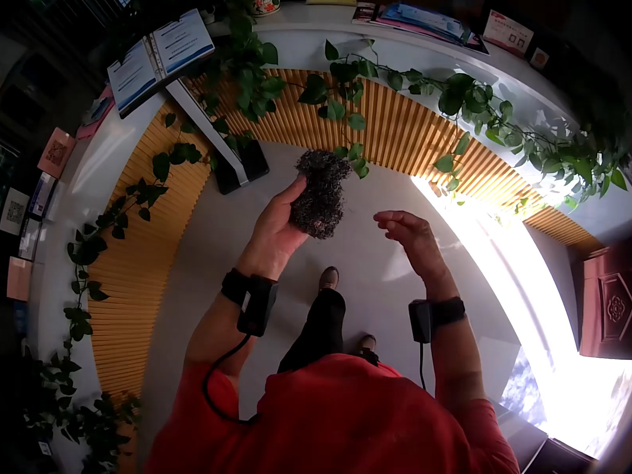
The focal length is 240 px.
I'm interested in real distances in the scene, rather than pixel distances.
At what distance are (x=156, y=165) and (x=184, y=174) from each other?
1.321 ft

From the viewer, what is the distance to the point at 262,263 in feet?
0.955

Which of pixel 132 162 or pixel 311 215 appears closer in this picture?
pixel 311 215

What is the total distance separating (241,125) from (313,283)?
1097 millimetres

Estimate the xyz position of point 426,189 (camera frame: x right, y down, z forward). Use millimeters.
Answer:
(653, -274, 1309)

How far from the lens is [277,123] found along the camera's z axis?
130.9 cm

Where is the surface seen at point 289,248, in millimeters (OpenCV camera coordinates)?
(-33, 15, 304)

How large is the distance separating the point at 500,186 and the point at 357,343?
1118 mm

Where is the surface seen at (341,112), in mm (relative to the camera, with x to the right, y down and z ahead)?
(112, -530, 937)

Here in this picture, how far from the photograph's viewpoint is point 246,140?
1530 mm

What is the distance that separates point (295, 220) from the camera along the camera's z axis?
304mm

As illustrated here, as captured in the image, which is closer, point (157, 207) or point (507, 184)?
point (507, 184)

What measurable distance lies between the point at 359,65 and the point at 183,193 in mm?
1266

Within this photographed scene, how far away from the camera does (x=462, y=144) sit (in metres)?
0.770

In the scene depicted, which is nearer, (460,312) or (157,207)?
(460,312)

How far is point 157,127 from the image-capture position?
0.953 meters

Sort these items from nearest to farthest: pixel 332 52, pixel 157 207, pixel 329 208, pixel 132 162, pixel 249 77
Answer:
pixel 329 208, pixel 332 52, pixel 249 77, pixel 132 162, pixel 157 207

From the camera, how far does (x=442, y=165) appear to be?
0.887 metres

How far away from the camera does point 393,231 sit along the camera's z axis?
369mm

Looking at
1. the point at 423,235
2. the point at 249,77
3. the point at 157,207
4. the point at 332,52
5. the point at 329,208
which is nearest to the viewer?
the point at 329,208

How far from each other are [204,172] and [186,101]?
2.247 feet

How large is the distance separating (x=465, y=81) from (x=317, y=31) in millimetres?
533

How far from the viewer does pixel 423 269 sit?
355mm
